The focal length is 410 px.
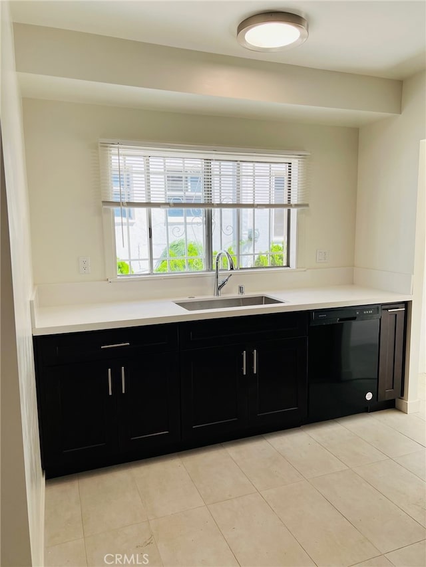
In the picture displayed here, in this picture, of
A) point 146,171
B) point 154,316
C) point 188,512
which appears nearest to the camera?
point 188,512

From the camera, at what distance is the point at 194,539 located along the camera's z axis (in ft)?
6.27

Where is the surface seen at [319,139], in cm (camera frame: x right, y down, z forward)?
(89, -121, 343)

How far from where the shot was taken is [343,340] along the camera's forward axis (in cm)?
297

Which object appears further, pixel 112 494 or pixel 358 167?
pixel 358 167

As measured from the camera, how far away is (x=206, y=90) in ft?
8.34

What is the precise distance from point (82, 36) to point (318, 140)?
1.99m

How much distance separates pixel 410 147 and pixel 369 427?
2.07m

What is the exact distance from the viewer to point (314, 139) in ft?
11.2

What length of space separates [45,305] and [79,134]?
1170mm

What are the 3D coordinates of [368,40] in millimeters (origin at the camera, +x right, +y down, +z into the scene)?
(903, -1416, 2387)

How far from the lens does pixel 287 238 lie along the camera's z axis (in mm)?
3529

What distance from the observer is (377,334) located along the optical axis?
121 inches

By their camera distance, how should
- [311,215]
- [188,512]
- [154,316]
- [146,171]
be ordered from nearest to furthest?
[188,512] < [154,316] < [146,171] < [311,215]

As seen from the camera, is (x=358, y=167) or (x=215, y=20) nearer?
(x=215, y=20)

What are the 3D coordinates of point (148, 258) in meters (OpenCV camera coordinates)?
(-0.49, -0.19, 3.10)

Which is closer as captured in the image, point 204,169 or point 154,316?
point 154,316

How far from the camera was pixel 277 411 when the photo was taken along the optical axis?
9.30ft

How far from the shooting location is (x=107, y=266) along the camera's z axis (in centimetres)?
292

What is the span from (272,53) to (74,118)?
134 cm

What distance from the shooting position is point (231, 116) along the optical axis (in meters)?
3.12

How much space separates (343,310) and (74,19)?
2409 millimetres

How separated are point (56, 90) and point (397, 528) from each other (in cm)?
300
